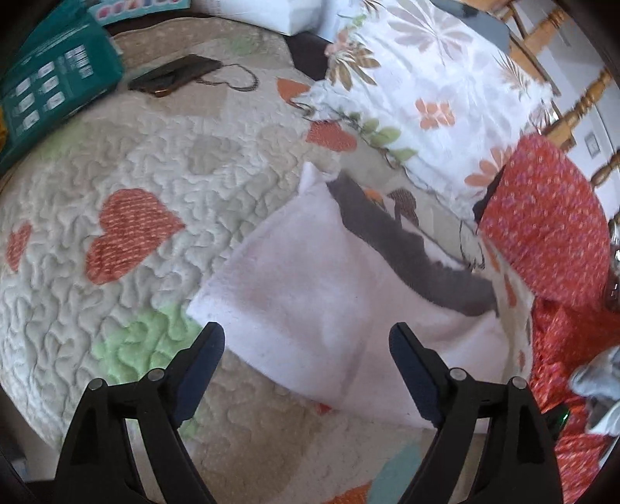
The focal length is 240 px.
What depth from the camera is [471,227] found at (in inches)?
16.70

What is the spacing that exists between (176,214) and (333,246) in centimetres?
14.3

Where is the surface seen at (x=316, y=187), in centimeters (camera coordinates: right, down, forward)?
(1.0, -7.5, 24.1)

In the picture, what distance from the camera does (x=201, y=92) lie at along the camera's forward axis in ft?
0.830

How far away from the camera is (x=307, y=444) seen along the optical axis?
146 millimetres

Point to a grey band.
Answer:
(410, 252)

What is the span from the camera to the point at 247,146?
0.826 ft

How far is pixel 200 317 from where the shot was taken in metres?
0.151

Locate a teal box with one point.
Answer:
(50,89)

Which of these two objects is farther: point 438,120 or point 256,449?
point 438,120

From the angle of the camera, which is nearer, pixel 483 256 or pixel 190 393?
pixel 190 393

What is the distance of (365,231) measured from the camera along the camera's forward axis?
0.252 meters

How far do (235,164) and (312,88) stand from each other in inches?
10.40

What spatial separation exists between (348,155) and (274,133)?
0.388 feet

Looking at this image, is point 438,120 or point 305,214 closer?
point 305,214

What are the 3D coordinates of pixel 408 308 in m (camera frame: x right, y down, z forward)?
(0.107, 0.052, 0.233)

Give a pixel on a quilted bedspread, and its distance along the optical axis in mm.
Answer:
[128, 155], 173 mm

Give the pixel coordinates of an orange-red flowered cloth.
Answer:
(550, 225)

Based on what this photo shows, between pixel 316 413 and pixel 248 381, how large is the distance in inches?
2.46

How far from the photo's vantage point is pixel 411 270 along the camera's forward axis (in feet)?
0.878

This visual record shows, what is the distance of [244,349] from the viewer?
0.154m
